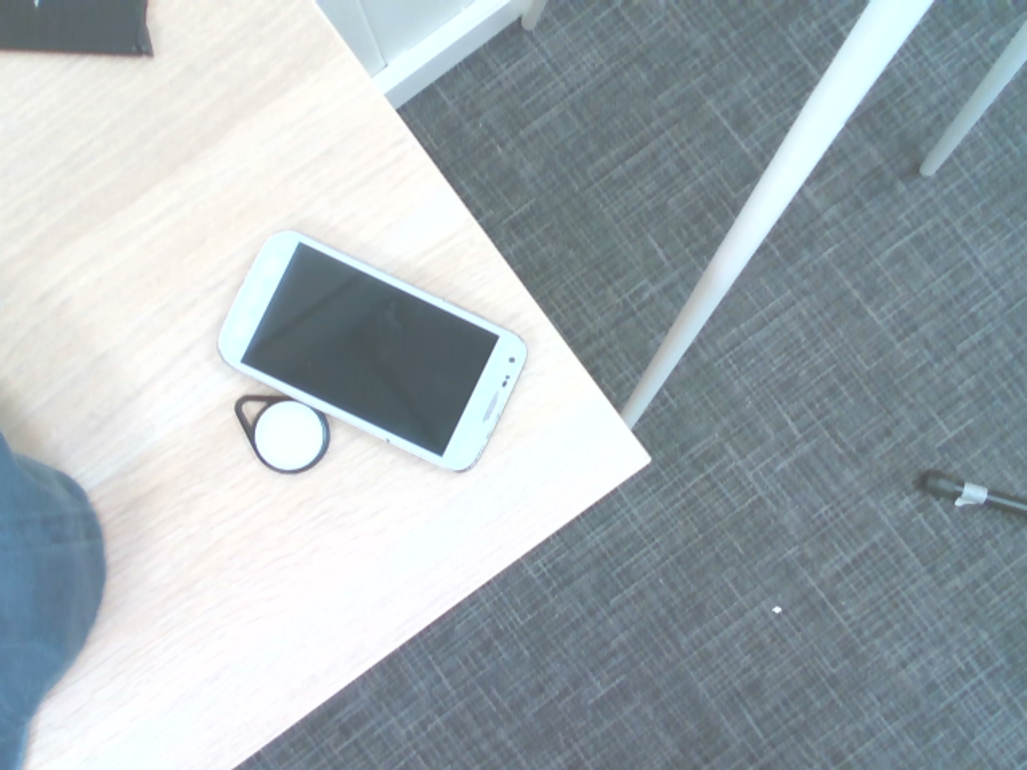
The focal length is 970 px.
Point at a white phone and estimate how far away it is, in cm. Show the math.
Pixel: (373, 347)
Endpoints: (238, 289), (501, 412)
Apparent size = sqrt((501 - 238)**2 + (412 - 289)**2) = 290 px
Real size ~ 13.8 cm
Depth = focal length * real size / apparent size = 970 * 13.8 / 290 = 46.2 cm
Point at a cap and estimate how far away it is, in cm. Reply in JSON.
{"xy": [40, 618], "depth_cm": 40.5}
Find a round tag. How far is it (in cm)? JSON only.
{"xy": [291, 435], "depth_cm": 46.6}
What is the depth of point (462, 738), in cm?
117.2
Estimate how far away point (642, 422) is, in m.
1.20
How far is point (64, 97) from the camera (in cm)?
47.5
